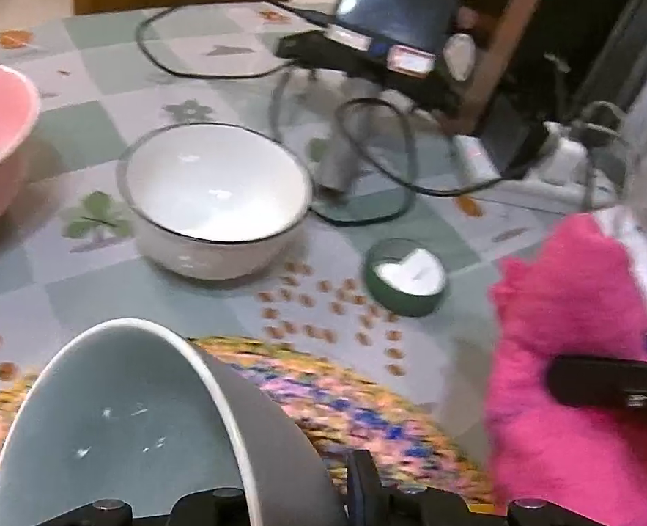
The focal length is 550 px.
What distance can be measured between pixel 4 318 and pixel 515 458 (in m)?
0.282

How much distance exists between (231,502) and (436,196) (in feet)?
1.374

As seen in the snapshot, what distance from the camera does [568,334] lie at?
200 millimetres

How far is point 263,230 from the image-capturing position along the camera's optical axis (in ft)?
1.174

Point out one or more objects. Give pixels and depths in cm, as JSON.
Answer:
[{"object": "round multicoloured braided mat", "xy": [381, 407], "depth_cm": 30.7}, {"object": "small round green container", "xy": [407, 286], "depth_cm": 36.0}]

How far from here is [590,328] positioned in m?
0.194

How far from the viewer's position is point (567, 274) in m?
0.194

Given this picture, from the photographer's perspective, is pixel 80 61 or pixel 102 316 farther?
pixel 80 61

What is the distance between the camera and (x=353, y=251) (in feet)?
1.311

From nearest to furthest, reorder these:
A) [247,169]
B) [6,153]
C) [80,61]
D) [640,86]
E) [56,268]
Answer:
[6,153], [56,268], [247,169], [80,61], [640,86]

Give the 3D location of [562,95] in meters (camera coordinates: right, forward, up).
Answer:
(0.217, 0.454, 0.159)

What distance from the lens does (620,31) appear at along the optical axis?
0.482 m

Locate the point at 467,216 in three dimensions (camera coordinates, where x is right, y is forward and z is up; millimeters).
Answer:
(127, 473, 43)

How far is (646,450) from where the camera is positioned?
0.180 meters

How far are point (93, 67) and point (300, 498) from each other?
0.519m

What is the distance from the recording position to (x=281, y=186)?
13.90 inches

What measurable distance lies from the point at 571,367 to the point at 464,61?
41.0 centimetres

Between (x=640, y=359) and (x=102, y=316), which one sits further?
(x=102, y=316)
